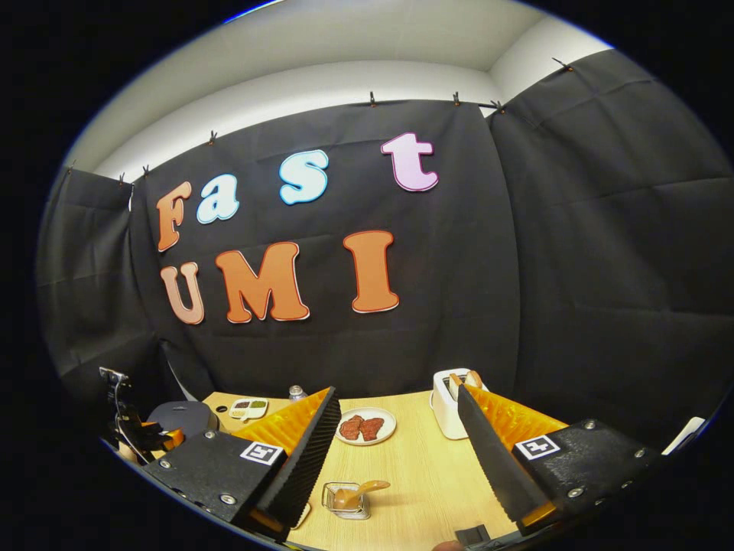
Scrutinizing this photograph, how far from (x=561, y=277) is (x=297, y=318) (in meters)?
0.934

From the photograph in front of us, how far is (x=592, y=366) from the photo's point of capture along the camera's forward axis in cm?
45.1

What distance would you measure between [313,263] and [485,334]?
70.4cm

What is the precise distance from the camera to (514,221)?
0.818 meters

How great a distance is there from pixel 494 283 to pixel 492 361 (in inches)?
14.34

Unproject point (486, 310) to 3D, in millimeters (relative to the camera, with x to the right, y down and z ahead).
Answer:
(442, 147, 827)

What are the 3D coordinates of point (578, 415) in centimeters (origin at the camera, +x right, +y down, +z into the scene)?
(68.5, 53.8, 44.8)

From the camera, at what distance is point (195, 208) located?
865mm

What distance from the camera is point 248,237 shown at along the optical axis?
33.69 inches

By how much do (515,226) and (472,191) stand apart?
234mm

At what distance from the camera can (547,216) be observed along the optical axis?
2.115 ft

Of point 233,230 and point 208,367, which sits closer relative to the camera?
point 233,230

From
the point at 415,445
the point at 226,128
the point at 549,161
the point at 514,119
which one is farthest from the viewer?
the point at 226,128

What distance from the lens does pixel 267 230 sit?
85.2 centimetres

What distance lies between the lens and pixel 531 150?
644 mm

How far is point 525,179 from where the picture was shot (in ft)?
2.345

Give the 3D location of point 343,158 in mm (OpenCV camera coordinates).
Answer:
(-99, -494, 826)

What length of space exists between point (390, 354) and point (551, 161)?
3.249 feet

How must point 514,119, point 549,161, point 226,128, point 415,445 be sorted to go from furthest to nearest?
point 226,128 > point 514,119 > point 549,161 > point 415,445

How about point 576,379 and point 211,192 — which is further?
point 211,192

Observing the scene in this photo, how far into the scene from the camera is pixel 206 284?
87.8 cm

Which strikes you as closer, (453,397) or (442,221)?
(453,397)

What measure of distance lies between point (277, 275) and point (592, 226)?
3.463 ft
